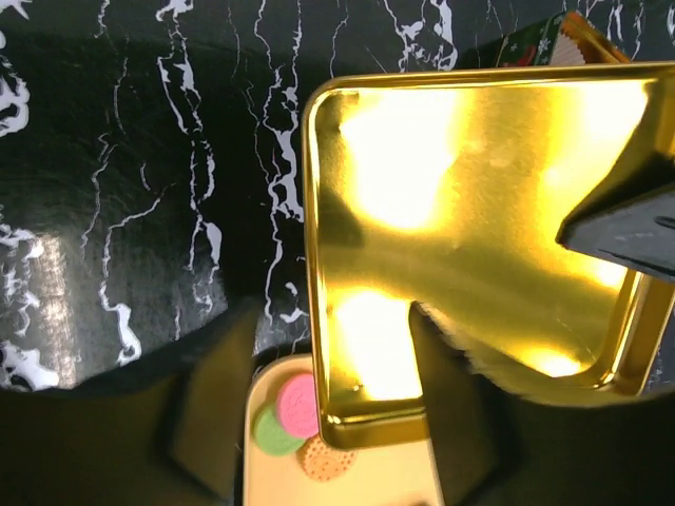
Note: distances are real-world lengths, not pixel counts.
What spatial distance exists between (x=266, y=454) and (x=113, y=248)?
7.15 inches

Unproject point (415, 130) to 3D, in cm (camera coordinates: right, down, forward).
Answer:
(2.9, -4.9, 15.7)

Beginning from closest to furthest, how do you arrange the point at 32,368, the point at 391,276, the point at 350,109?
1. the point at 350,109
2. the point at 391,276
3. the point at 32,368

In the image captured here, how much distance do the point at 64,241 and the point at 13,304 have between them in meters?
0.043

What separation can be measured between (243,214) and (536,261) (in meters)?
0.178

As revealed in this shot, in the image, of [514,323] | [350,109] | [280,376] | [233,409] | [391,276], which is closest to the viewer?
[233,409]

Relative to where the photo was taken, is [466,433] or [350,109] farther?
[350,109]

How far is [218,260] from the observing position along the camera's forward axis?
0.270m

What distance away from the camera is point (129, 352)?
25.6cm

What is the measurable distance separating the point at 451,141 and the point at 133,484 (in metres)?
0.148

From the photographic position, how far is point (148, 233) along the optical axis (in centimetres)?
24.9

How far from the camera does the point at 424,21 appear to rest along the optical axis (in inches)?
12.04

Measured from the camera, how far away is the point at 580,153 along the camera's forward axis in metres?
0.173

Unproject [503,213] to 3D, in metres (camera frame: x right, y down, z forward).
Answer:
(0.072, -0.019, 0.179)

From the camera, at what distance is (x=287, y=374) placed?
0.295 meters

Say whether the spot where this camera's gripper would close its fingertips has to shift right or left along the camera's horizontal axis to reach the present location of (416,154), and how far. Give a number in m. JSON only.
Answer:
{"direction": "right", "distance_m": 0.032}

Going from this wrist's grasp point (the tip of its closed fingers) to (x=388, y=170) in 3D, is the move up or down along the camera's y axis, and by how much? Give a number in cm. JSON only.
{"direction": "up", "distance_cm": 5.4}

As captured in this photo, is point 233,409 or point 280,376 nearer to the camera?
point 233,409

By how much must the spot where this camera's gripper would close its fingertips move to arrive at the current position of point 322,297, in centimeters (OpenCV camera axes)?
(-0.5, -0.1, 3.0)

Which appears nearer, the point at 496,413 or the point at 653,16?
the point at 496,413

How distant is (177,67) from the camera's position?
242 mm

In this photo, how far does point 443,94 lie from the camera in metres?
0.151

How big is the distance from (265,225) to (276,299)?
0.054 metres

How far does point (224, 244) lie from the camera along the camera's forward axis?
0.885 ft

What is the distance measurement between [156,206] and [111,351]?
9.4cm

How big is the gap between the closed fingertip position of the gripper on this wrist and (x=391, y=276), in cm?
4.3

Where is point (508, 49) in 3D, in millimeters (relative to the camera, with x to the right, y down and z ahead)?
(137, -168, 329)
